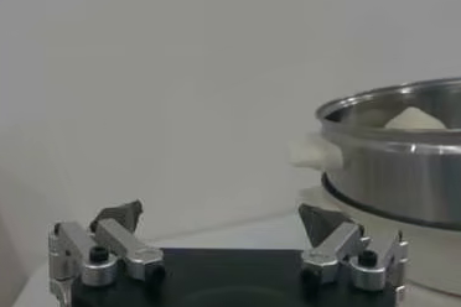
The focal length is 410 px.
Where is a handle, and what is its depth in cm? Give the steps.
Pixel: (316, 154)
Edges: (289, 152), (341, 152)
Size in the image = 341 - 289 = 52 px
Actual size ≈ 5.0 cm
Distance from the camera = focal length * actual size / size in the image = 410 * 5.0 / 52 = 39.4 cm
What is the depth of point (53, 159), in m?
0.665
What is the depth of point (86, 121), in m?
0.660
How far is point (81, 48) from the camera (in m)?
0.642
